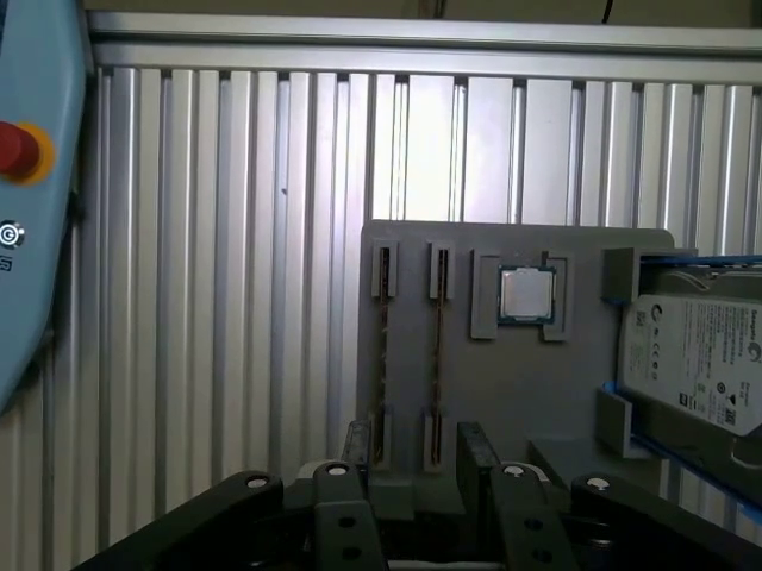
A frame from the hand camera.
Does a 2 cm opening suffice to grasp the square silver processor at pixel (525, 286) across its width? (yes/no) No
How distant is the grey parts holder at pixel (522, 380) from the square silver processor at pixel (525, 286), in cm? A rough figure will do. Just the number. 6
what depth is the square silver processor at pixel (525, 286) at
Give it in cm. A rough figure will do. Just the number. 30
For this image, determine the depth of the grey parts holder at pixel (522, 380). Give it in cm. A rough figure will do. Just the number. 31
